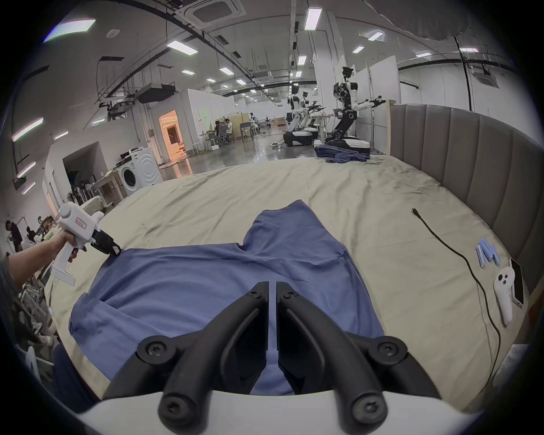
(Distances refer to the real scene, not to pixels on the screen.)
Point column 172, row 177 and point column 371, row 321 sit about 175.3 in from each other.
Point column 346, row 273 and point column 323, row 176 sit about 18.8 in from each other.
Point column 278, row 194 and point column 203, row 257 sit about 12.4 in from each other.
